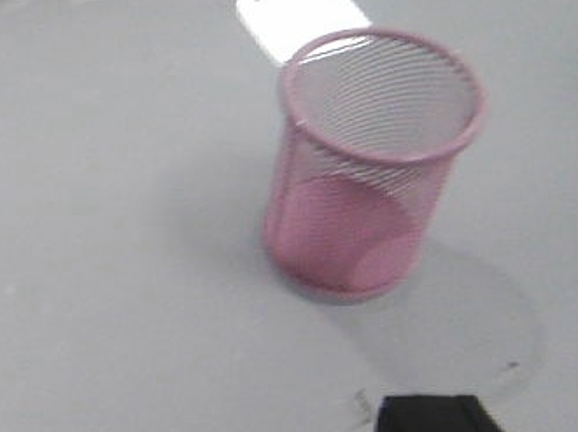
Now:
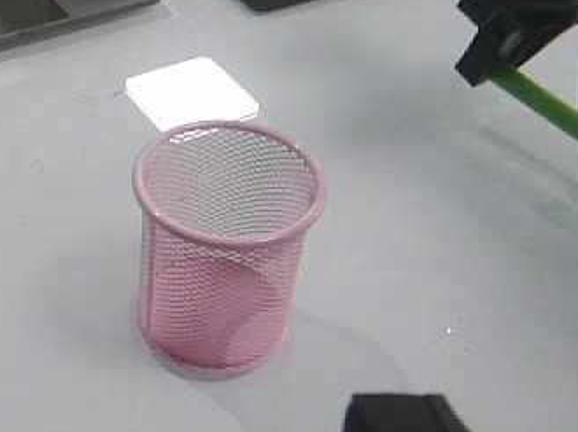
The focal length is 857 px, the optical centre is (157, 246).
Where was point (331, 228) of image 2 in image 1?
[478, 155]
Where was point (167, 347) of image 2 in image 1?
[291, 266]
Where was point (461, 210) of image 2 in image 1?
out of view
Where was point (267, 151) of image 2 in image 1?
[426, 63]
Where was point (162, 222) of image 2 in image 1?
[306, 133]
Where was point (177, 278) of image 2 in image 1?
[310, 196]
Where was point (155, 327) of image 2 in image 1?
[280, 246]
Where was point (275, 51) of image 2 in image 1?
out of view
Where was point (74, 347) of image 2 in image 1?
[196, 258]
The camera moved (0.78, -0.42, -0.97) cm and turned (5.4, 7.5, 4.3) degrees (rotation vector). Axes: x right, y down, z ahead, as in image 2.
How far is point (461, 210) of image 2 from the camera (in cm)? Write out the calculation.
Match in image 1: out of view, so can't triangulate
Depth by eye ≈ 53.6 cm
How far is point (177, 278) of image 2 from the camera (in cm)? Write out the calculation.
Match in image 1: (310, 196)
Lens distortion: small
Corrected for the turn = (310, 196) rotated by (-5.4, -7.5, -4.3) degrees = (195, 270)
Shift in x = 195 - 177 = 18 px
Pixels from centre = 195 - 157 = 38 px
Depth = (focal length * move right - pixels from centre * move ahead) / shift = (857 * 0.78 - 38 * (-0.97)) / 18 = (668.46 - (-36.86)) / 18 = 705.32 / 18 = 39.2 cm
